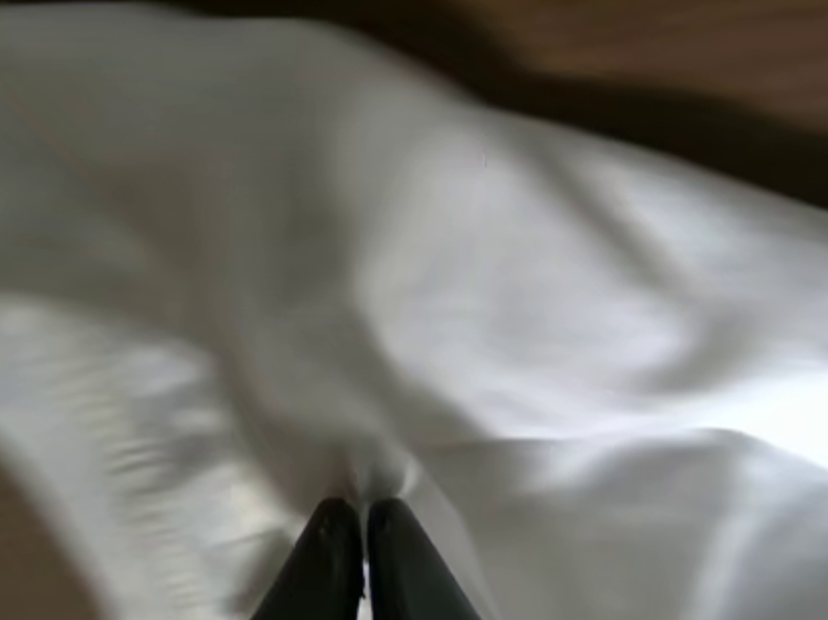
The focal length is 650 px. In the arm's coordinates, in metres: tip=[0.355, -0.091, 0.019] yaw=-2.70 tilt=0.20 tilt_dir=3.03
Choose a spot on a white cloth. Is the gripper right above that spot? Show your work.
White cloth: pixel (260, 280)
Going straight down, the gripper lands at: (335, 426)
Gap right in the picture ~ -0.011 m
Gap up in the picture ~ 0.030 m
Picture right, in the arm's axes = (cos(yaw), sin(yaw)) = (cos(-2.70), sin(-2.70)) = (-0.904, -0.427)
Picture up, in the arm's axes = (-sin(yaw), cos(yaw)) = (0.427, -0.904)
Move = gap right * picture right + gap up * picture up = -0.011 * (-0.904, -0.427) + 0.030 * (0.427, -0.904) = (0.023, -0.022) m
Goal = tip + move = (0.355, -0.091) + (0.023, -0.022) = (0.378, -0.113) m
Distance to move = sqrt(0.023**2 + (-0.022)**2) = 0.032 m
Lined up (within 0.02 m)? 0.032 >= 0.02, so no
